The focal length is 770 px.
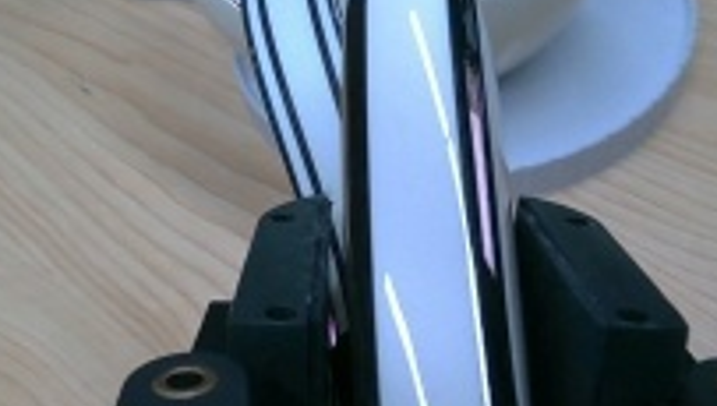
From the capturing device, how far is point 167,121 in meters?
0.293

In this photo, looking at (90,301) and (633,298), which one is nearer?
(633,298)

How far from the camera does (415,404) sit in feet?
0.253

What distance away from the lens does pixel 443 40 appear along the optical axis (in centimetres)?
9.6

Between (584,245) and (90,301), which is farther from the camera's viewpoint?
(90,301)

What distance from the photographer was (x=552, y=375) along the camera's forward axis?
8.4 cm

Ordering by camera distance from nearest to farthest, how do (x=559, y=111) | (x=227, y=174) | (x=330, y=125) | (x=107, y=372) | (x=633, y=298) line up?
1. (x=633, y=298)
2. (x=330, y=125)
3. (x=107, y=372)
4. (x=559, y=111)
5. (x=227, y=174)

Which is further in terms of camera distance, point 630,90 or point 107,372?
point 630,90

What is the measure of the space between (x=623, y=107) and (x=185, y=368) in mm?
205

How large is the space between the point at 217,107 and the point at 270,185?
4.8 centimetres

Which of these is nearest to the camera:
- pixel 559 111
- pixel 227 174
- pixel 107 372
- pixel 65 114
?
pixel 107 372

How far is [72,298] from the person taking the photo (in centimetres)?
24.6

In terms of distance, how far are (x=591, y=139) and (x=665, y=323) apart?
174mm

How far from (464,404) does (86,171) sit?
0.775 ft

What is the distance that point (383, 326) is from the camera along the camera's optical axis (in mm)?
81

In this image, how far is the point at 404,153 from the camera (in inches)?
3.51

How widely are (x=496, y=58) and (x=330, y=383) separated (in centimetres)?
15.4

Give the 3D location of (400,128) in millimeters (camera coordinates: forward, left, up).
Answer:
(91, -5, 9)

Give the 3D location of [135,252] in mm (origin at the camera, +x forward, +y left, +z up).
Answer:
(254, 74, -17)

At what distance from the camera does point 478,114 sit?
9.2 cm

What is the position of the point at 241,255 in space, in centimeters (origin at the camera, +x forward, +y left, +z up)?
(24.7, 3.7, -1.7)

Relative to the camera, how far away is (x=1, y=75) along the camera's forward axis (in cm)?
32.7

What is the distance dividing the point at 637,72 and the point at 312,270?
0.201m
